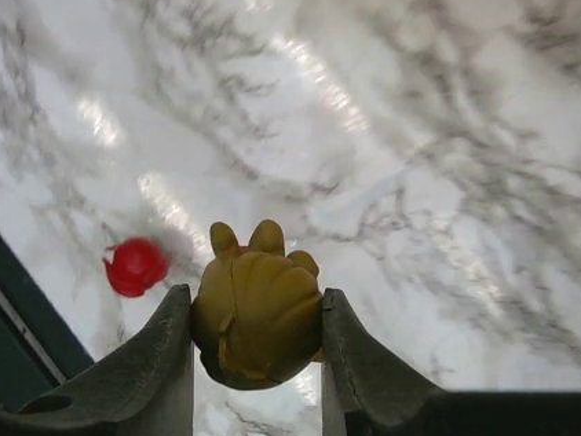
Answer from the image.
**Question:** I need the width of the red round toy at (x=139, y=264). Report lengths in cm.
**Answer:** 3.6 centimeters

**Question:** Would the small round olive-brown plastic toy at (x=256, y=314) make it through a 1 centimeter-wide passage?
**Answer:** No

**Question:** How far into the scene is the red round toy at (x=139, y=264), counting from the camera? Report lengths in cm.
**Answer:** 32.8 centimeters

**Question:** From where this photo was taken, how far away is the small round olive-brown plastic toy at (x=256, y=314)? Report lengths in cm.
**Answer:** 12.7 centimeters

